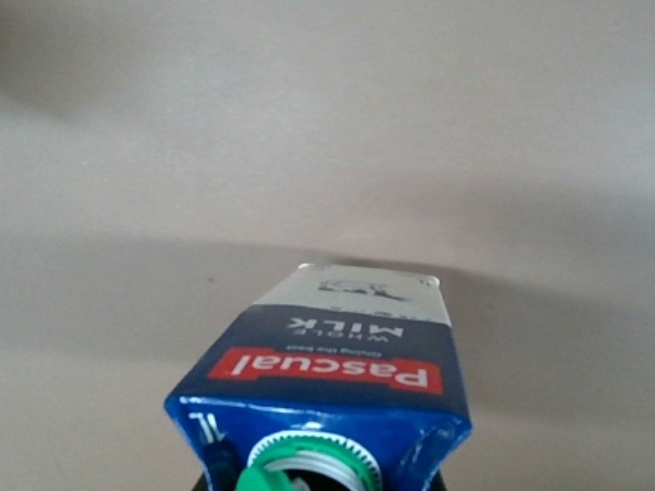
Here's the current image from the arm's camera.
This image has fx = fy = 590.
Point to the milk.

<342, 378>

